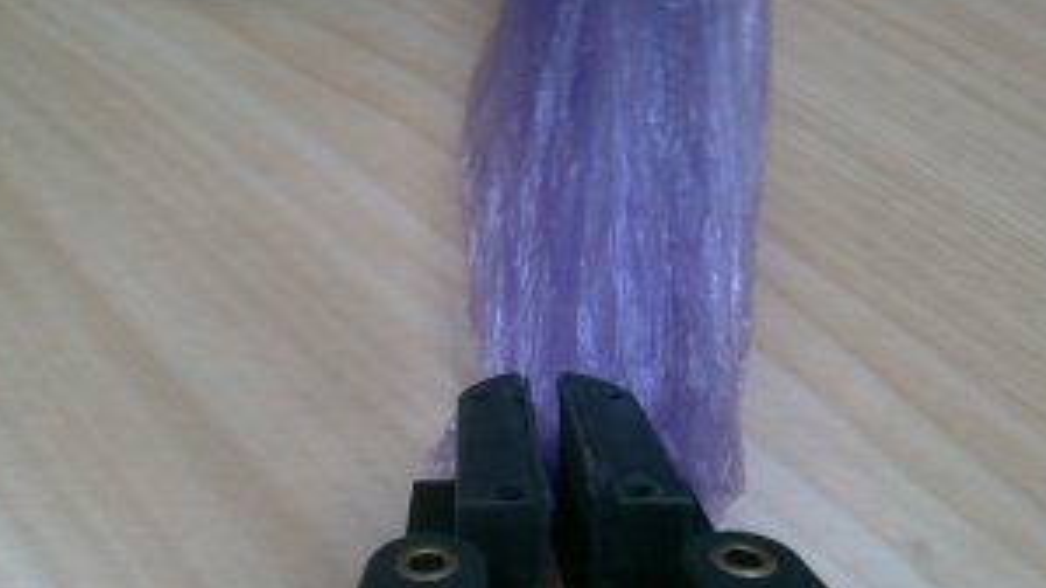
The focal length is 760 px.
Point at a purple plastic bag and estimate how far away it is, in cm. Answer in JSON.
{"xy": [620, 78], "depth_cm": 15.2}
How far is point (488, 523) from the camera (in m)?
0.072
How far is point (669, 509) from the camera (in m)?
0.071
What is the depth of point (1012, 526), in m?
0.123
